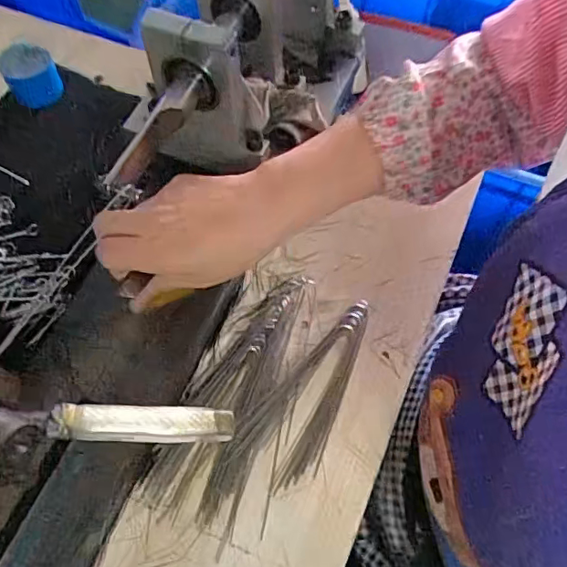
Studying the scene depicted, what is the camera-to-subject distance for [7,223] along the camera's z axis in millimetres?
457

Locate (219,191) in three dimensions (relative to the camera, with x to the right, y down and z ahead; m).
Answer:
(-0.042, -0.060, 0.351)

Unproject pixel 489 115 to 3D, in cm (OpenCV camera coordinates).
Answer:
(13.4, -10.8, 35.2)

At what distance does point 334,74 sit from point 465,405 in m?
0.302

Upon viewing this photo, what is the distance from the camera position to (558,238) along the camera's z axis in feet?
0.780

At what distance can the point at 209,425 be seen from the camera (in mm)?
275

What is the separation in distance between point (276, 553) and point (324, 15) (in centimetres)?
41.4

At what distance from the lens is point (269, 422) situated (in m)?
0.393

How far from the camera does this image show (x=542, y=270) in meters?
0.246

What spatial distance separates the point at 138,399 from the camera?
38.6cm

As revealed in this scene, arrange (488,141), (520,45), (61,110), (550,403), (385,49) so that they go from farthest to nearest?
(385,49), (61,110), (488,141), (520,45), (550,403)

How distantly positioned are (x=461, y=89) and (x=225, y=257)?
18.4 centimetres

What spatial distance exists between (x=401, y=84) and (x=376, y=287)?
167 mm

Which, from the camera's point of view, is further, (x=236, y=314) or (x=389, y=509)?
(x=236, y=314)

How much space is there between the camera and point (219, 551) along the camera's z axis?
1.156ft

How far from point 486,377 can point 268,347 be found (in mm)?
193

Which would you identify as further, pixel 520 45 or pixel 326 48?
pixel 326 48

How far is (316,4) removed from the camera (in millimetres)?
436

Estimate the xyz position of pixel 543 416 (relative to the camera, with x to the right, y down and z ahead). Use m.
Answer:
(0.109, 0.056, 0.216)

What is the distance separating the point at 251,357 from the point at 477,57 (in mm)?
261

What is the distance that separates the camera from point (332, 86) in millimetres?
450

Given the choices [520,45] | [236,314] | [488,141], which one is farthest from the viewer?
[236,314]
